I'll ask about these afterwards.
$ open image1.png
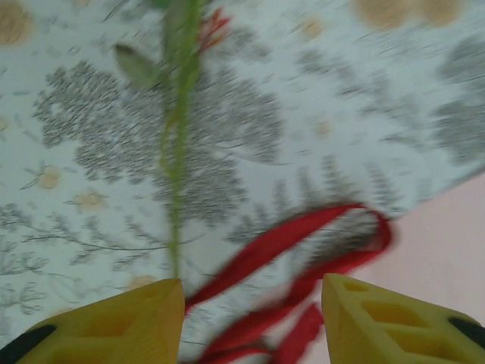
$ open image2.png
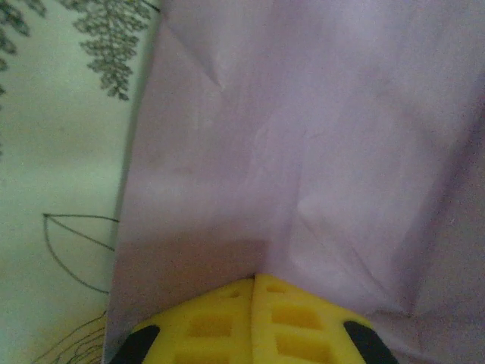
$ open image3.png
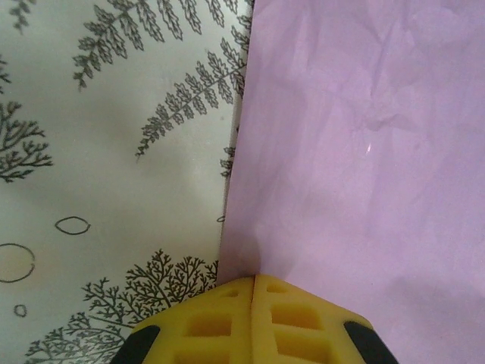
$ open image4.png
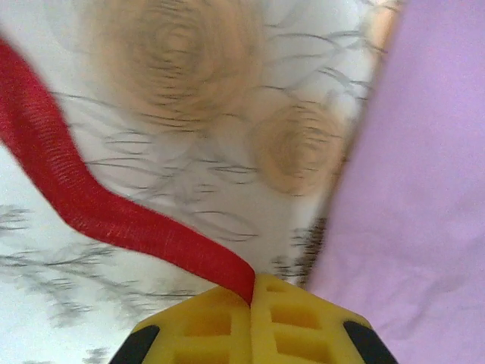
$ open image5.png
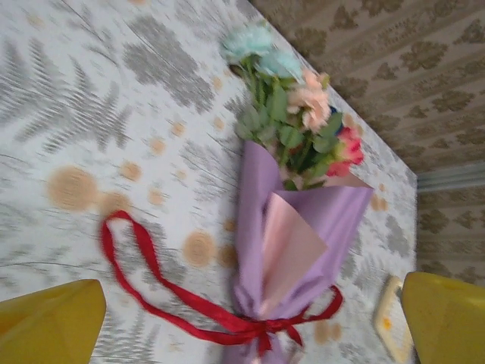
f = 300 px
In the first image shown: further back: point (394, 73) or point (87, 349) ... point (394, 73)
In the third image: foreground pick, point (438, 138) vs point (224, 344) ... point (224, 344)
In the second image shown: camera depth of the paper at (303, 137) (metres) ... 0.078
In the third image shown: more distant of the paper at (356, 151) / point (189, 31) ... paper at (356, 151)
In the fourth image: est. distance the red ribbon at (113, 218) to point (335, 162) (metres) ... 0.064
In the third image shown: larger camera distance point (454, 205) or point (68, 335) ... point (454, 205)
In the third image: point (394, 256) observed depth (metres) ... 0.119
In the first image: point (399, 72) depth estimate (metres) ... 0.201
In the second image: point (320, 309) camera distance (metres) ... 0.069
